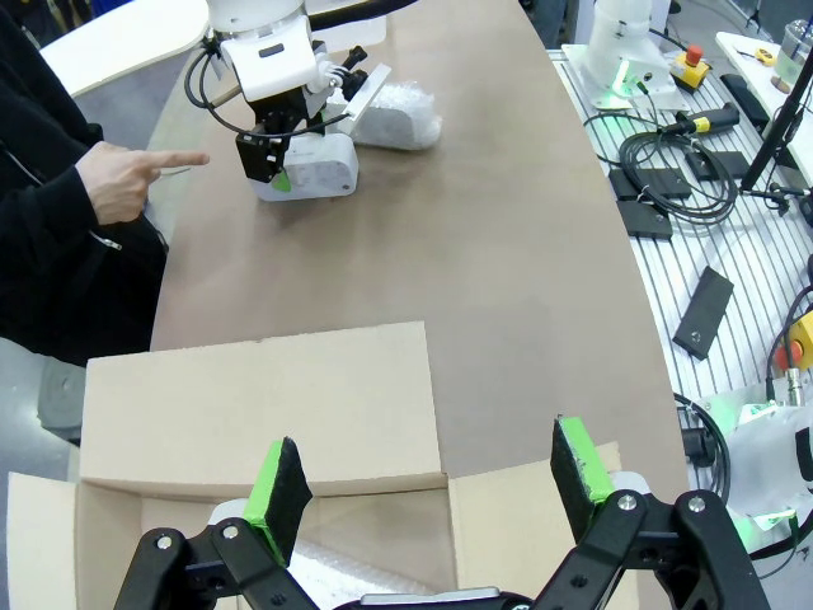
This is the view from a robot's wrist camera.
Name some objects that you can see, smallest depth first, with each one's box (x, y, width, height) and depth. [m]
bubble wrap package: [290, 540, 144, 70], 0.310 m
open cardboard box: [8, 323, 565, 287], 0.347 m
red emergency stop button: [775, 341, 29, 30], 0.504 m
bubble wrap package: [326, 83, 116, 67], 0.542 m
black rectangular plate: [673, 267, 61, 93], 0.579 m
black rectangular plate: [617, 201, 56, 39], 0.673 m
black rectangular plate: [608, 169, 84, 32], 0.699 m
black rectangular plate: [686, 151, 63, 29], 0.707 m
red emergency stop button: [686, 44, 18, 23], 0.747 m

